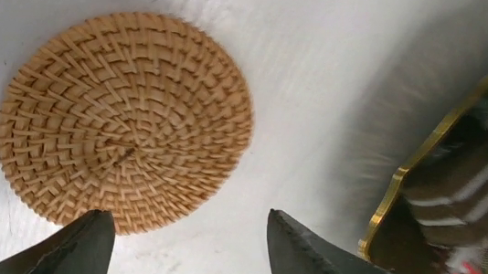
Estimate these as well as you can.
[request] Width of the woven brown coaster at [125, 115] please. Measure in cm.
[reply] around 9.8 centimeters
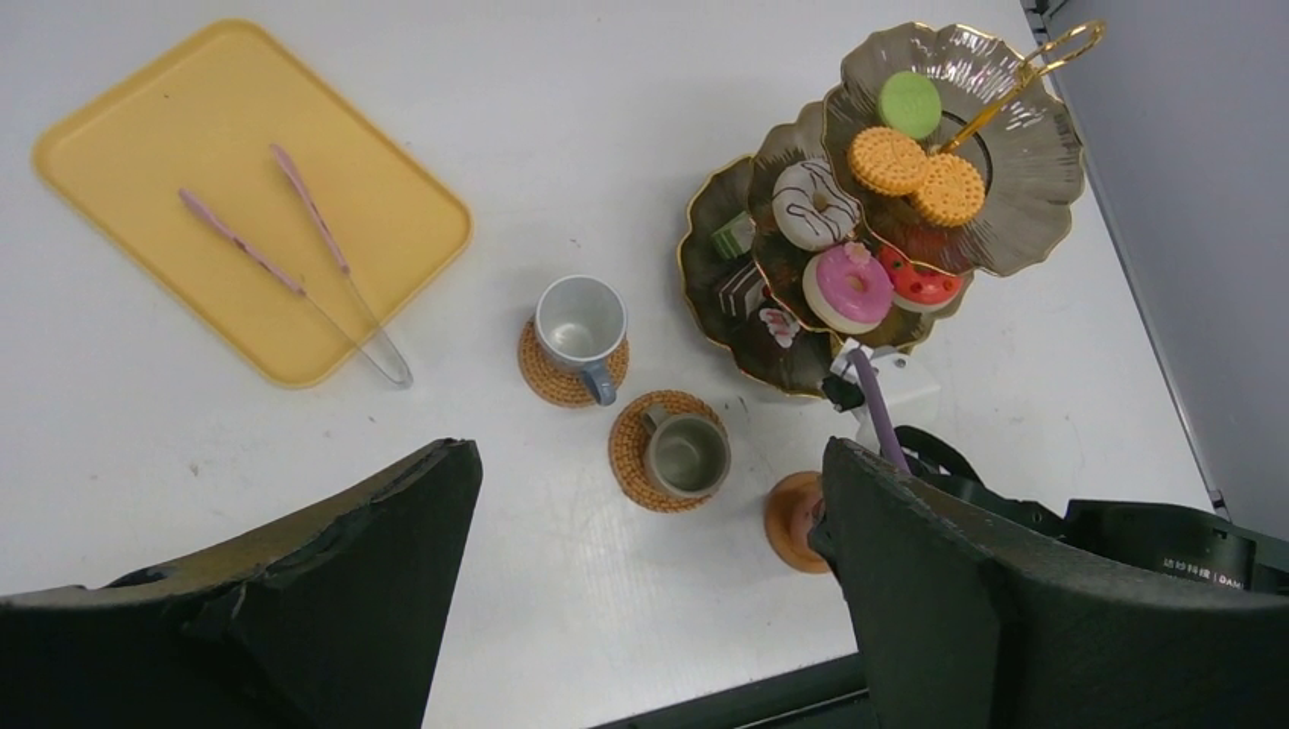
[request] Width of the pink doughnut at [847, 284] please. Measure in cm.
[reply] around 6.7 centimeters
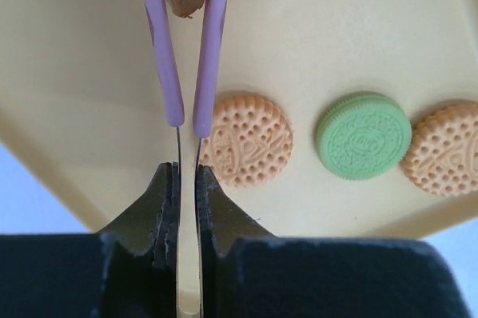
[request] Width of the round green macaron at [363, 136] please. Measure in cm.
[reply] around 4.5 centimeters
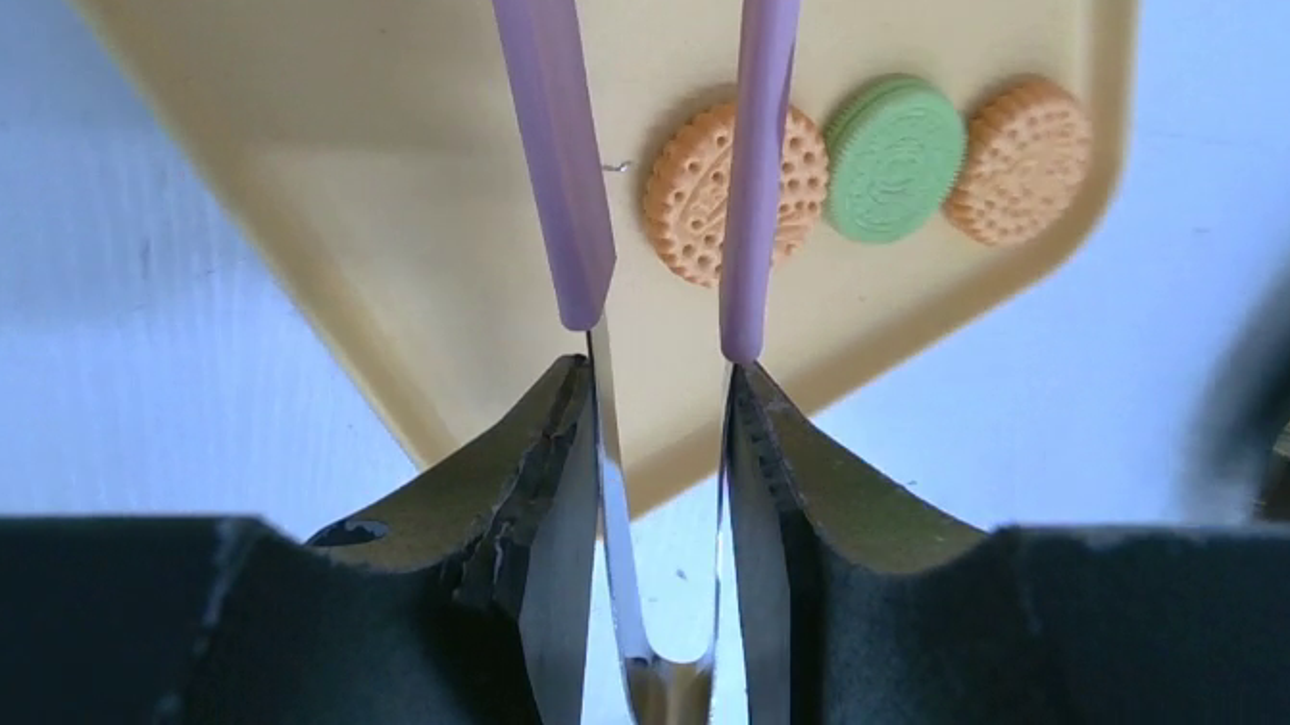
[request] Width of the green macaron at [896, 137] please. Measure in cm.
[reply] around 4.3 centimeters
